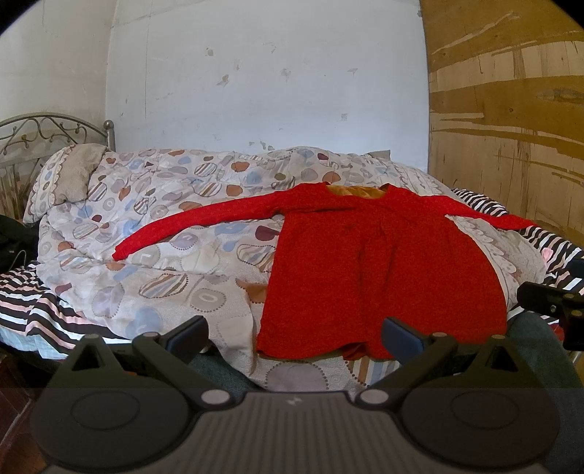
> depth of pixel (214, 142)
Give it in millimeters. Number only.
1634
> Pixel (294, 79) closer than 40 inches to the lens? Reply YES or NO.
NO
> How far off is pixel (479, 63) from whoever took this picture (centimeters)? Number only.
84.3
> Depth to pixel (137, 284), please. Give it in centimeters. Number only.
37.4
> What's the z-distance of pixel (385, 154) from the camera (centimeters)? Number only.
142.7
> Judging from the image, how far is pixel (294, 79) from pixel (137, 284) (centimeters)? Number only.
160.7
